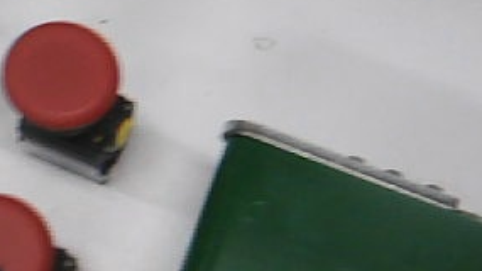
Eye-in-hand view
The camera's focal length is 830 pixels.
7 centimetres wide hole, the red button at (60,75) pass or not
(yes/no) Yes.
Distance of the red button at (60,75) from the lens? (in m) 0.271
